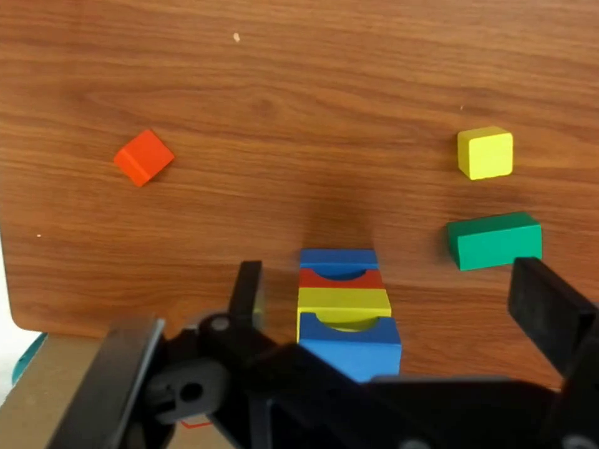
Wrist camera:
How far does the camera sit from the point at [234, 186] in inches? 14.1
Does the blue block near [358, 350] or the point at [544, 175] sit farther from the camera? point at [544, 175]
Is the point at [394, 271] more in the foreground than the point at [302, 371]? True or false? False
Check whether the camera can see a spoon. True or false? False
